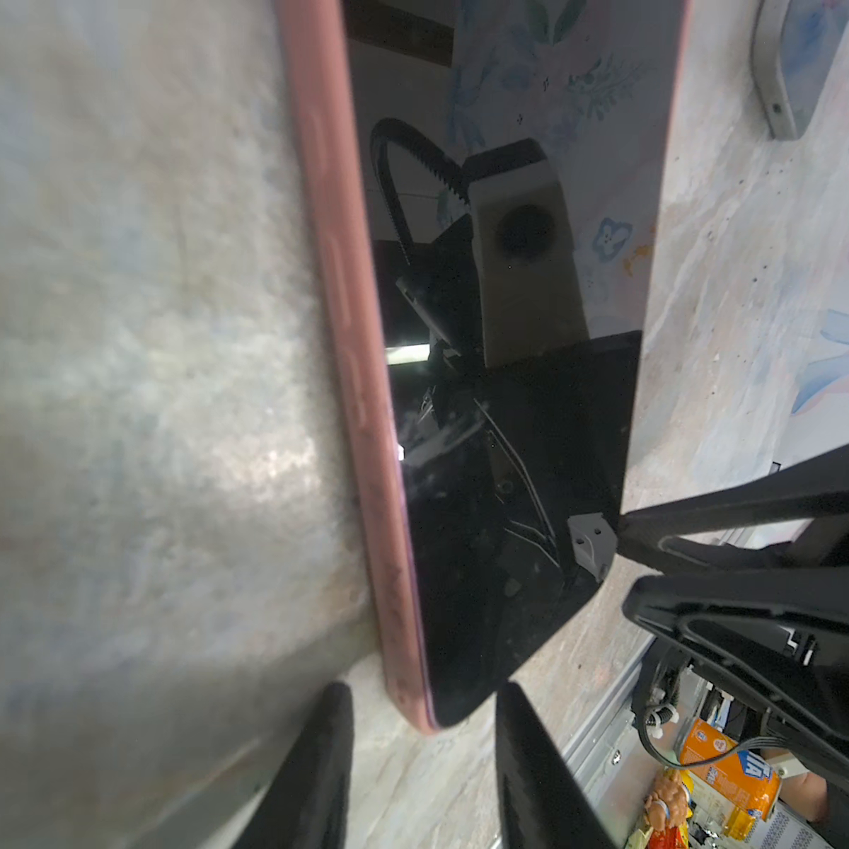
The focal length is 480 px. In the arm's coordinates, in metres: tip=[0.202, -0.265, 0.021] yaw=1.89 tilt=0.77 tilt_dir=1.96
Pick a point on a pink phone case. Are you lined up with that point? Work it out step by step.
Pink phone case: pixel (337, 294)
Where the gripper would land if it went straight down: (409, 701)
Gap right in the picture: about -0.007 m
Gap up in the picture: about 0.075 m
Picture right, in the arm's axes = (cos(yaw), sin(yaw)) = (cos(1.89), sin(1.89)) = (-0.314, 0.949)
Picture up, in the arm's axes = (-sin(yaw), cos(yaw)) = (-0.949, -0.314)
Move = gap right * picture right + gap up * picture up = -0.007 * (-0.314, 0.949) + 0.075 * (-0.949, -0.314) = (-0.069, -0.030) m
Target = tip + move = (0.202, -0.265) + (-0.069, -0.030) = (0.133, -0.295) m
Length of the move = sqrt((-0.069)^2 + (-0.030)^2) = 0.075 m
Lined up (within 0.02 m)? 0.075 >= 0.02, so no
